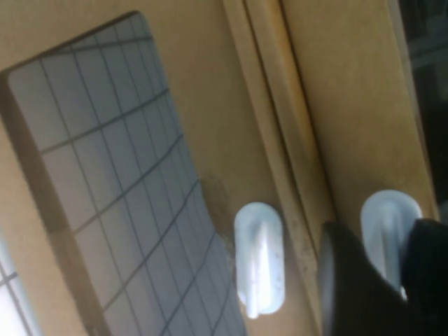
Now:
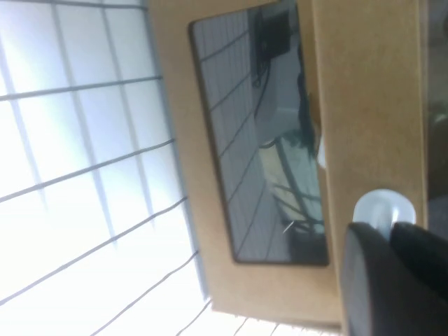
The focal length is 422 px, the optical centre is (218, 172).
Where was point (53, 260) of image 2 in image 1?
out of view
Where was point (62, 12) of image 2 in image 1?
out of view
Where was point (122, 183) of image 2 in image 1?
out of view
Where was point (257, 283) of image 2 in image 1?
out of view
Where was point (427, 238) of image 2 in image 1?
on the gripper
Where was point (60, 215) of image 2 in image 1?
out of view
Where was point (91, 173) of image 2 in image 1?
out of view
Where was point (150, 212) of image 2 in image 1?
out of view
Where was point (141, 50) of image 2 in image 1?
out of view
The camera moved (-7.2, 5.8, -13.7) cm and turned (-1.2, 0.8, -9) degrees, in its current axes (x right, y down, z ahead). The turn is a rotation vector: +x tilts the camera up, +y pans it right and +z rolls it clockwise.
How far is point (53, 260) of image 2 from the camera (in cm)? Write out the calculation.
Same point in image 1: out of view, so can't triangulate
Estimated depth ≈ 23.9 cm
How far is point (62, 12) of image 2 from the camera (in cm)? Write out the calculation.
Same point in image 1: out of view, so can't triangulate
Estimated depth ≈ 25.3 cm
